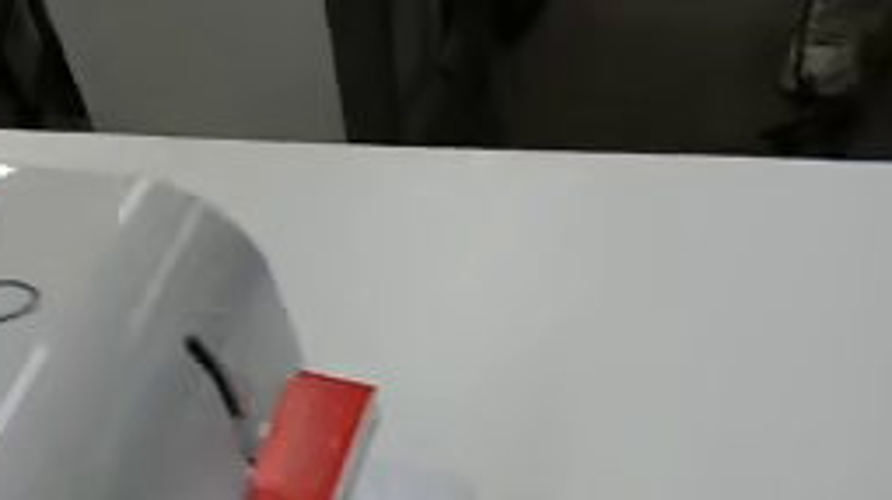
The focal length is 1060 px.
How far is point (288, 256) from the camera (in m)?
0.529
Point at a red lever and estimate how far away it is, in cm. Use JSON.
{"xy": [313, 452], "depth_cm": 23.2}
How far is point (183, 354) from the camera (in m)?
0.214
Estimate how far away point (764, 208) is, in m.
0.496
